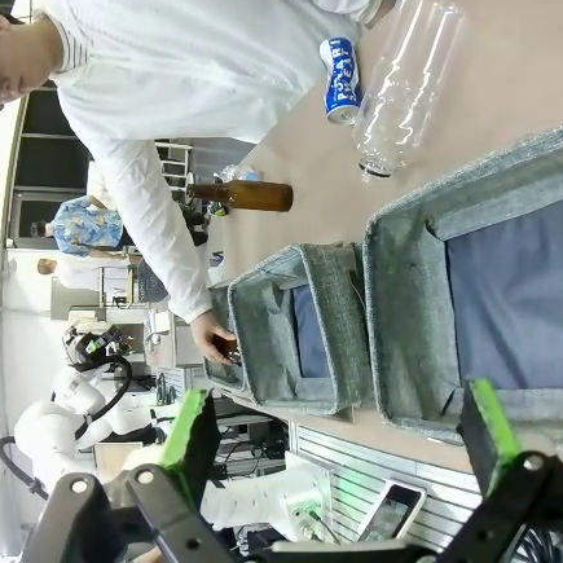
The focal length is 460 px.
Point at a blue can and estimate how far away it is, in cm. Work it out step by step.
Position in the image: (342, 78)
Endpoints: (328, 82), (359, 79)
Size in pixels = √((359 - 328)² + (82 - 79)²) = 31 px
Actual size ≈ 4.5 cm
Depth = focal length × actual size / size in pixels = 460 × 4.5 / 31 = 66.8 cm
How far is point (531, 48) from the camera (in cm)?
39.0
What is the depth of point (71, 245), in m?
3.796
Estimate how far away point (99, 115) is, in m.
0.794
